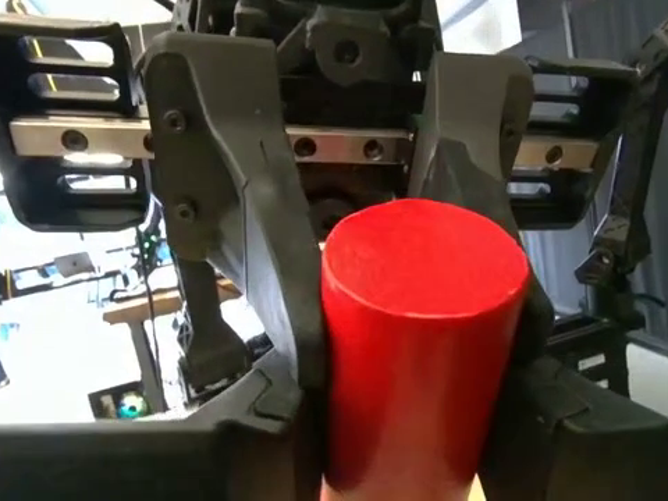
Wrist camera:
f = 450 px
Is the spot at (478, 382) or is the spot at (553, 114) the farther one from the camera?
The spot at (553, 114).
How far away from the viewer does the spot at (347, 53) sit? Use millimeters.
131 mm.
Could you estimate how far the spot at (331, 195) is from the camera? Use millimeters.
149 mm.
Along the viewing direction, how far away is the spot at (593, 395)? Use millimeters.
63 mm.
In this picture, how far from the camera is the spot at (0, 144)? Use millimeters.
117 mm.
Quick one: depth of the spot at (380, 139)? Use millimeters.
135 mm.
